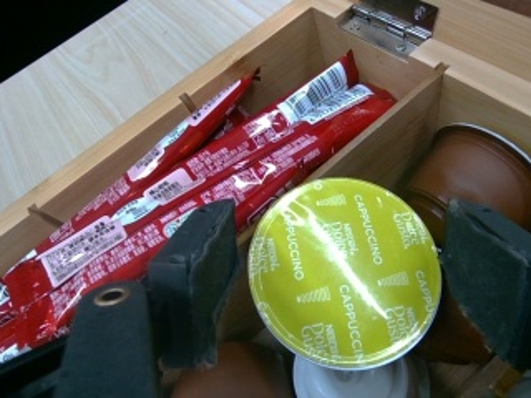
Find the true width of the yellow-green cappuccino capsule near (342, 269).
4.7cm.
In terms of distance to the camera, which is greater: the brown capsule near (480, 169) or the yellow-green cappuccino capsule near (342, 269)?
The brown capsule.
